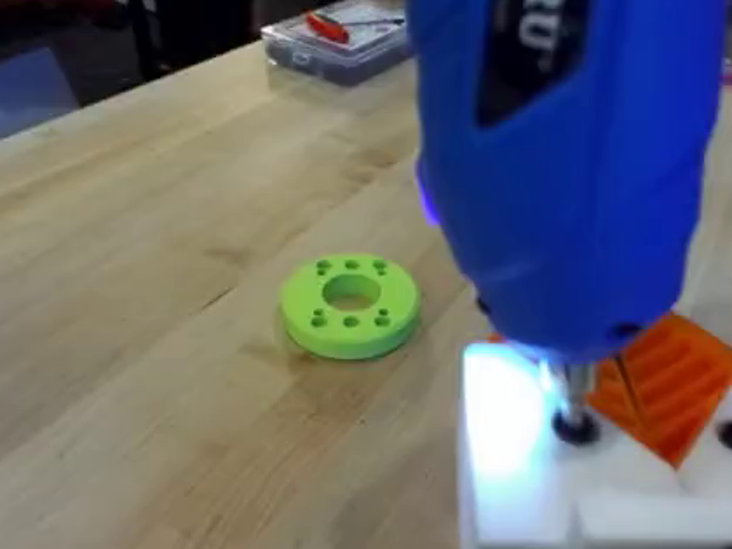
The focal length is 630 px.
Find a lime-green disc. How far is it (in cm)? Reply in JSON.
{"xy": [352, 293], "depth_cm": 43.1}
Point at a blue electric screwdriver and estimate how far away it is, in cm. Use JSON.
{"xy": [569, 40], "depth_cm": 6.4}
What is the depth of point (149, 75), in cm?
269.4
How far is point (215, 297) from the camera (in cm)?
42.6
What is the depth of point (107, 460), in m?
0.32
